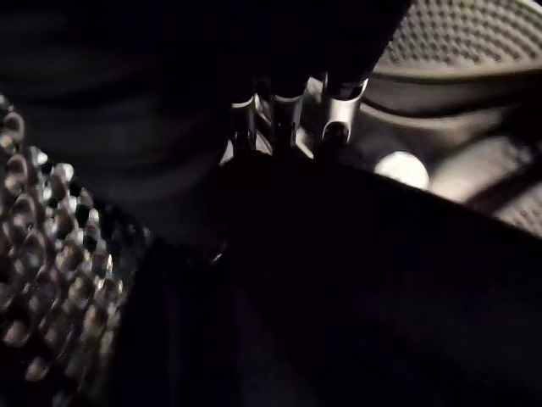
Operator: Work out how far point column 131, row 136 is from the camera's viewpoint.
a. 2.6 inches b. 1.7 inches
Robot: a.
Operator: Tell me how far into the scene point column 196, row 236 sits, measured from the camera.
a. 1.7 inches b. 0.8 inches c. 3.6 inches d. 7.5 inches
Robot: c.
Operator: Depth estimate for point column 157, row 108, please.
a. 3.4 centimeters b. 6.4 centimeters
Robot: b.
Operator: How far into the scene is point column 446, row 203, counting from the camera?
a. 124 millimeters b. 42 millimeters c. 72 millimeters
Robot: c.
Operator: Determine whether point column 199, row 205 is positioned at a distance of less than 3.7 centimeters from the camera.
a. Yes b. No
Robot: b.
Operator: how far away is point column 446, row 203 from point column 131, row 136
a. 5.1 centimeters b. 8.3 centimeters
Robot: b.
